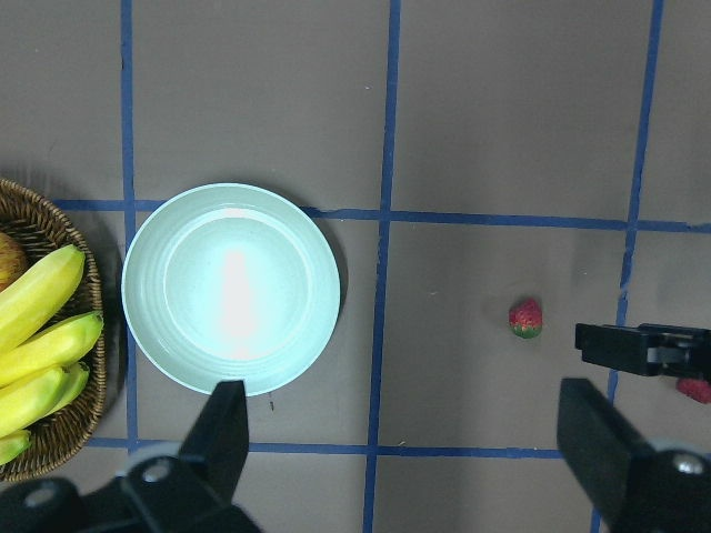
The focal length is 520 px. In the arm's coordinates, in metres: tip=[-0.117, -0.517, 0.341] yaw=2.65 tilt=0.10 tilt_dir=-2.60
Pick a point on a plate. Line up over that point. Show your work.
Plate: pixel (230, 288)
Where the gripper would land: (366, 264)
Error right in the picture ≈ -0.127 m
Error up in the picture ≈ -0.018 m
Picture right, in the arm's axes = (cos(yaw), sin(yaw)) = (cos(2.65), sin(2.65)) = (-0.882, 0.472)
Picture up, in the arm's axes = (-sin(yaw), cos(yaw)) = (-0.472, -0.882)
Move = error right × picture right + error up × picture up = -0.127 × (-0.882, 0.472) + (-0.018) × (-0.472, -0.882) = (0.121, -0.044) m
Target = tip + move = (-0.117, -0.517) + (0.121, -0.044) = (0.004, -0.561) m
Length of the move = √(0.121² + (-0.044)²) = 0.129 m
Lined up before the move (within 0.02 m)? 0.129 ≥ 0.02, so no
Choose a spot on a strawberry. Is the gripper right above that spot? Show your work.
Strawberry: pixel (524, 315)
Where the gripper would land: (366, 264)
Error right in the picture ≈ 0.147 m
Error up in the picture ≈ -0.050 m
Picture right, in the arm's axes = (cos(yaw), sin(yaw)) = (cos(2.65), sin(2.65)) = (-0.882, 0.472)
Picture up, in the arm's axes = (-sin(yaw), cos(yaw)) = (-0.472, -0.882)
Move = error right × picture right + error up × picture up = 0.147 × (-0.882, 0.472) + (-0.050) × (-0.472, -0.882) = (-0.106, 0.113) m
Target = tip + move = (-0.117, -0.517) + (-0.106, 0.113) = (-0.223, -0.404) m
Length of the move = √((-0.106)² + 0.113²) = 0.155 m
Lined up (within 0.02 m)? 0.155 ≥ 0.02, so no
